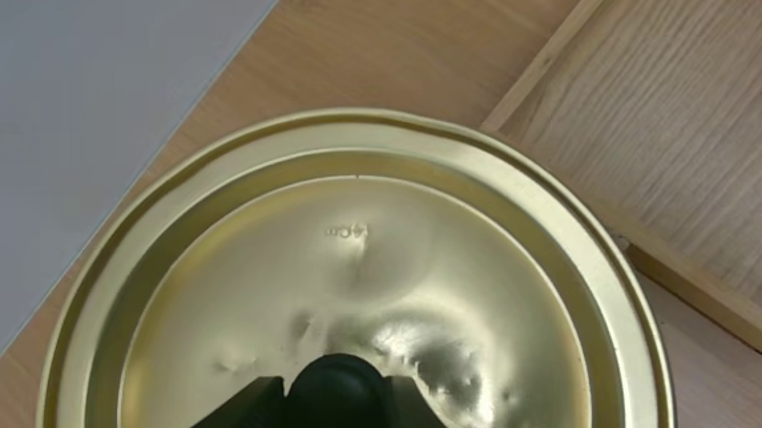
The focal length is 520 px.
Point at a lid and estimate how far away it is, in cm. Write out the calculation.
Position in the image: (394, 238)
Opposite edges: (77, 284), (666, 362)
Apparent size = √((666 − 77)² + (362 − 284)²) = 594 px
True size ≈ 17.0 cm
Depth = focal length × true size / apparent size = 520 × 17.0 / 594 = 14.9 cm
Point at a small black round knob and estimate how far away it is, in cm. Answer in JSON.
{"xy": [334, 403], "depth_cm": 12.2}
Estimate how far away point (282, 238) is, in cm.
15.7
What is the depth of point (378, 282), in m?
0.152
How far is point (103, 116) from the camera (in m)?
0.304
